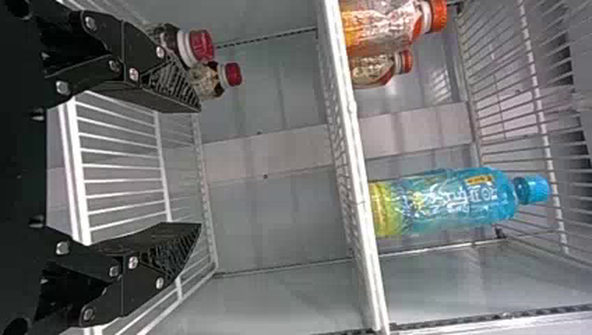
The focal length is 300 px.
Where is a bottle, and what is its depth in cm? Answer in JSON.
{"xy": [434, 201], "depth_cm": 32.1}
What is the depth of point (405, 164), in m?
0.622
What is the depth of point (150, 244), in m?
0.132
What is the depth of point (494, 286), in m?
0.378
